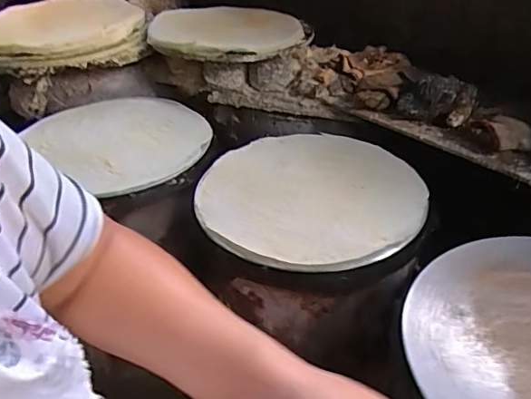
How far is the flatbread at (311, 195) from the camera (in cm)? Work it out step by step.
Edges: (193, 202), (428, 202)
True size ≈ 38.6 cm
Apparent size = 428 - 193 = 235 px
Focal length ≈ 510 px
Distance = focal length · true size / apparent size = 510 · 38.6 / 235 = 83.8 cm
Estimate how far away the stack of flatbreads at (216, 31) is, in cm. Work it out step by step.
Edges: (146, 34), (305, 34)
True size ≈ 37.7 cm
Apparent size = 305 - 146 = 159 px
Distance = focal length · true size / apparent size = 510 · 37.7 / 159 = 120.9 cm
